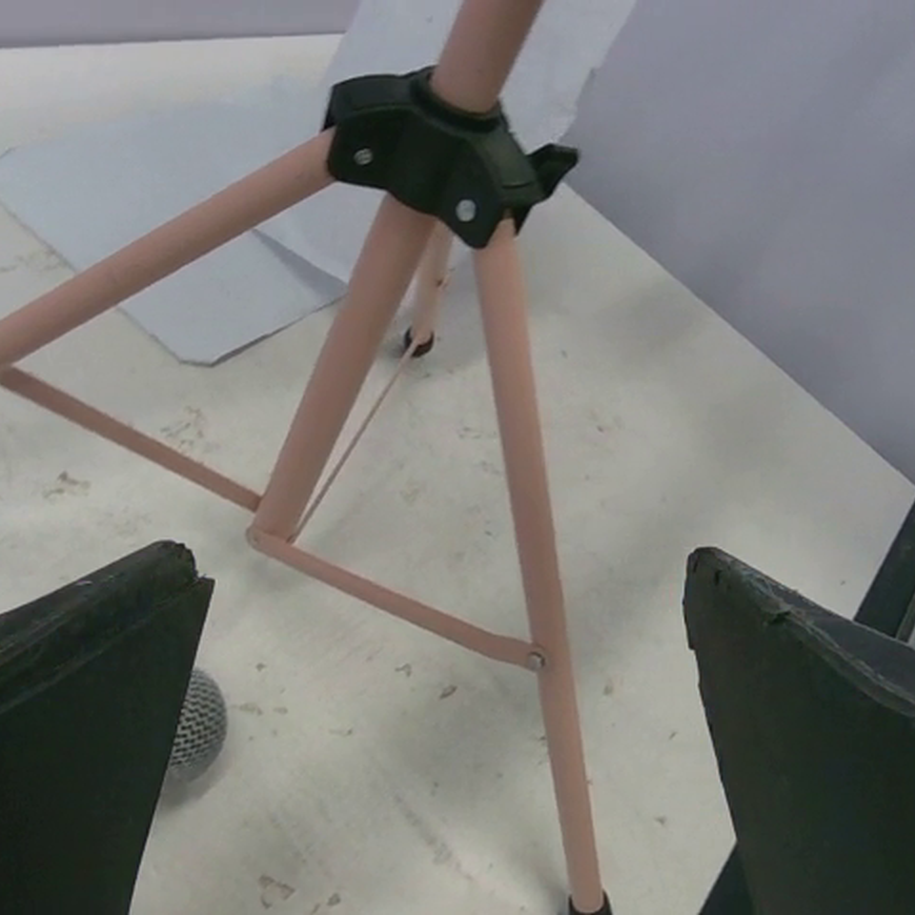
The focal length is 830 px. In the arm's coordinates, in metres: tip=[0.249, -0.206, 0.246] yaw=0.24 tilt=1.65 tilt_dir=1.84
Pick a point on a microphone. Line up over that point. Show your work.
Microphone: at (204, 719)
Where the gripper would land: (195, 912)
Gap right in the picture ≈ -0.017 m
Gap up in the picture ≈ 0.054 m
Picture right, in the arm's axes = (cos(yaw), sin(yaw)) = (cos(0.24), sin(0.24)) = (0.971, 0.238)
Picture up, in the arm's axes = (-sin(yaw), cos(yaw)) = (-0.238, 0.971)
Move = gap right * picture right + gap up * picture up = -0.017 * (0.971, 0.238) + 0.054 * (-0.238, 0.971) = (-0.029, 0.048) m
Goal = tip + move = (0.249, -0.206) + (-0.029, 0.048) = (0.220, -0.158) m
Length of the move = sqrt((-0.029)^2 + 0.048^2) = 0.056 m
Lined up before moving (within 0.02 m)? 0.056 >= 0.02, so no
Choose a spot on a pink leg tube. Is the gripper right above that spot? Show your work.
Pink leg tube: at (294, 176)
Where the gripper would land: (195, 912)
Gap right in the picture ≈ -0.044 m, ignoring height (the point only appears right of the landing spot because of the viewpoint)
Gap up in the picture ≈ 0.119 m
Picture right, in the arm's axes = (cos(yaw), sin(yaw)) = (cos(0.24), sin(0.24)) = (0.971, 0.238)
Picture up, in the arm's axes = (-sin(yaw), cos(yaw)) = (-0.238, 0.971)
Move = gap right * picture right + gap up * picture up = -0.044 * (0.971, 0.238) + 0.119 * (-0.238, 0.971) = (-0.071, 0.105) m
Goal = tip + move = (0.249, -0.206) + (-0.071, 0.105) = (0.178, -0.101) m
Length of the move = sqrt((-0.071)^2 + 0.105^2) = 0.127 m
Lined up (within 0.02 m)? 0.127 >= 0.02, so no
